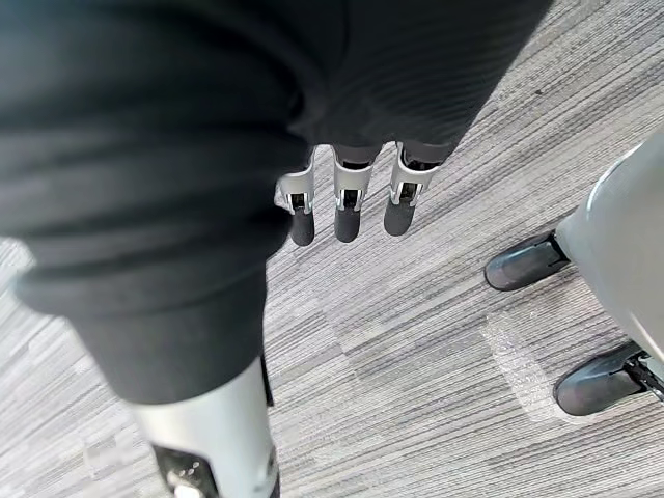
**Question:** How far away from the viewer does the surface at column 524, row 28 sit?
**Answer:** Close to 2.7 inches.

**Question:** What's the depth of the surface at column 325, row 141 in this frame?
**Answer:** Maybe 3.8 inches.

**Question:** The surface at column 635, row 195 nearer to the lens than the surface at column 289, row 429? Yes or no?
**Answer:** Yes.

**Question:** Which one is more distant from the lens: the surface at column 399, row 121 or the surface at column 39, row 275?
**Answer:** That would be the surface at column 399, row 121.

